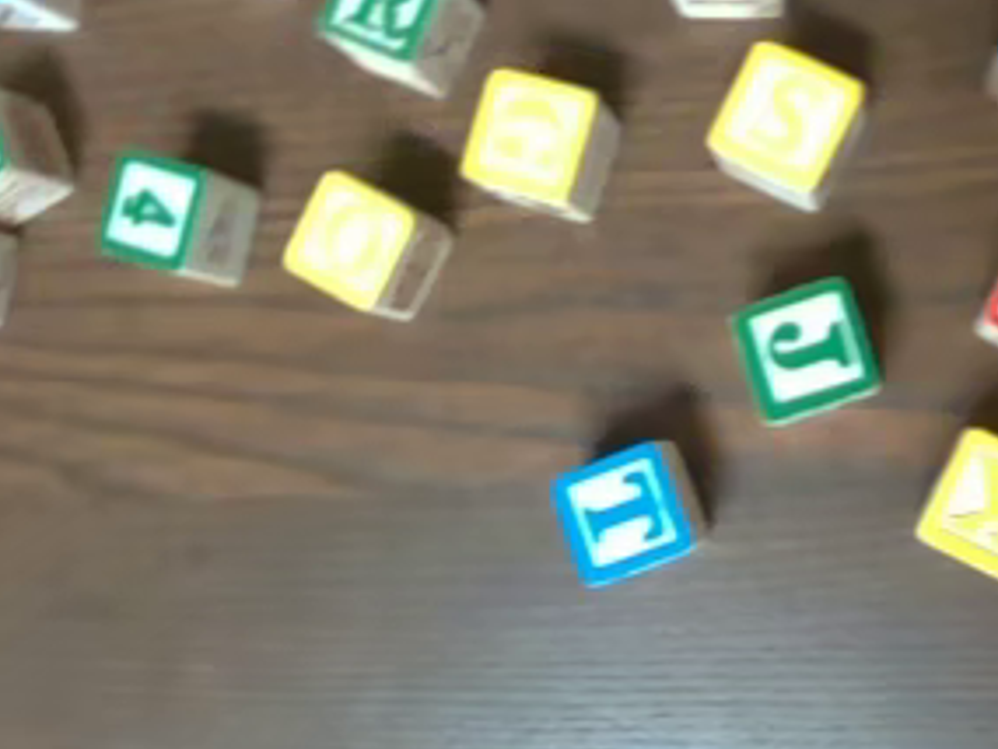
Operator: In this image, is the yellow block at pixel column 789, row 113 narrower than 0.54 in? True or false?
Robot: false
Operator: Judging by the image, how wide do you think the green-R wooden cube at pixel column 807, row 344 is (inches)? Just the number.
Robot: 1.2
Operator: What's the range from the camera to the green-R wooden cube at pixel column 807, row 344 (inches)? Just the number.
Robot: 11.2
